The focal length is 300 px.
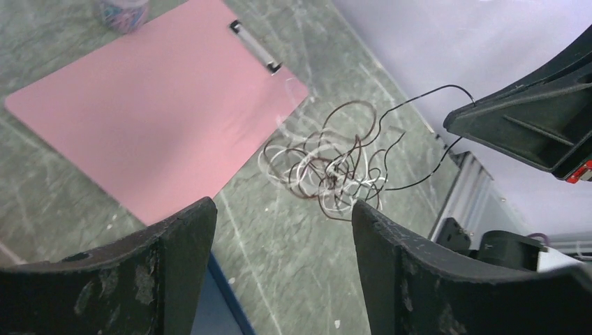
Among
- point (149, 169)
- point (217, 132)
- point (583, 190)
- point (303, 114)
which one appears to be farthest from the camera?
point (583, 190)

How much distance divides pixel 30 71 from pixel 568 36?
2.364 ft

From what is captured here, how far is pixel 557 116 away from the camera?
0.203 metres

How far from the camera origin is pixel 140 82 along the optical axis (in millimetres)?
367

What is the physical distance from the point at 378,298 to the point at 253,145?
1.101ft

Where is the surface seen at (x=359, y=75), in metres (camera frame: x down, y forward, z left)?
(-0.177, 0.570, -0.122)

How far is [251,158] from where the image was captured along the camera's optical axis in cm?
41.2

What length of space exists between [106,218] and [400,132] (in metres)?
0.497

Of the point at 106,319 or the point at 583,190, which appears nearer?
the point at 106,319

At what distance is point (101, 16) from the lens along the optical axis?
1.182 feet

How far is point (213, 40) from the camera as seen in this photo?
43.4 cm

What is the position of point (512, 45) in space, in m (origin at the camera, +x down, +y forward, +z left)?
(-0.210, 0.505, -0.369)

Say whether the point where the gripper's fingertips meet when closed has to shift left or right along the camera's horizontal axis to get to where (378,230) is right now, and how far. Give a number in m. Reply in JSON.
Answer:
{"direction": "right", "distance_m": 0.035}

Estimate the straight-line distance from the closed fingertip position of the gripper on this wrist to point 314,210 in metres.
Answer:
0.292

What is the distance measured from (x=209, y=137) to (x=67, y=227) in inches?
7.03

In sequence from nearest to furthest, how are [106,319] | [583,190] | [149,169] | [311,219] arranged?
1. [106,319]
2. [149,169]
3. [311,219]
4. [583,190]

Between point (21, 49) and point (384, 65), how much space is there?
604 mm

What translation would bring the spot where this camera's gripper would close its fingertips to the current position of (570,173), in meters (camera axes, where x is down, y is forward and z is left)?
(-0.015, 0.055, -0.195)

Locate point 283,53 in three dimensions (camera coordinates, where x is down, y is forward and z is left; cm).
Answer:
(-19.0, 49.3, 1.9)

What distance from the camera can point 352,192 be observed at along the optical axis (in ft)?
1.578

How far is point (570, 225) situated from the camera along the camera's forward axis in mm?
657

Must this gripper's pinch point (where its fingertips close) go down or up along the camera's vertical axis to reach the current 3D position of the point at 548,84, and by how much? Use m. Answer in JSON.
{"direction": "up", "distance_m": 0.073}

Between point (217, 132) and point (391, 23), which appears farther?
point (391, 23)

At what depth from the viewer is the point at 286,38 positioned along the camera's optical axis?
1.656 ft

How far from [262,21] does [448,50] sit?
0.354 meters

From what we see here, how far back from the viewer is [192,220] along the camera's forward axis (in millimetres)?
116

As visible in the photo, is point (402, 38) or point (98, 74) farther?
point (402, 38)
